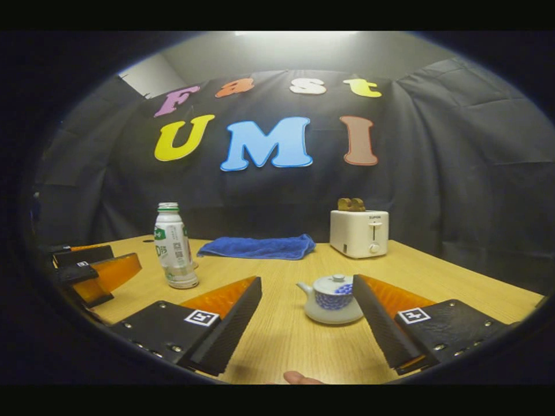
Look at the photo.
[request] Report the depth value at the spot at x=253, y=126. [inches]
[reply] 27.2
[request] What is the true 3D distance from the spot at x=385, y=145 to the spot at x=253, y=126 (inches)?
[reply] 23.9
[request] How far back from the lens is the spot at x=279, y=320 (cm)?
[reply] 19.5
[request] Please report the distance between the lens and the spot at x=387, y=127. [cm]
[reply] 63.2
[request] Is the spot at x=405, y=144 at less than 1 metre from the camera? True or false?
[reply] true
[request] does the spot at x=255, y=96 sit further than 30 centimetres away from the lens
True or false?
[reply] true
